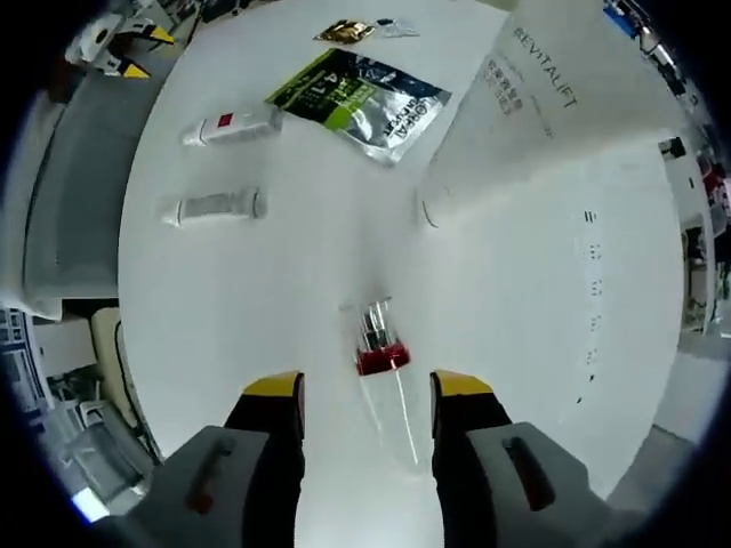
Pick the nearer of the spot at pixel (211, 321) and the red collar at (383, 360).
red collar at (383, 360)

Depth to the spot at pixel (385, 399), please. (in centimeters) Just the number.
18

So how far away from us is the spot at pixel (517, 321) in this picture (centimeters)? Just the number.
18

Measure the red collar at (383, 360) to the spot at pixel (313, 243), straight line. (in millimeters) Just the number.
103

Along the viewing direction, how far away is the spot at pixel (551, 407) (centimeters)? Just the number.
18

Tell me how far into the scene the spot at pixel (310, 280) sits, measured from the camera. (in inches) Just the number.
7

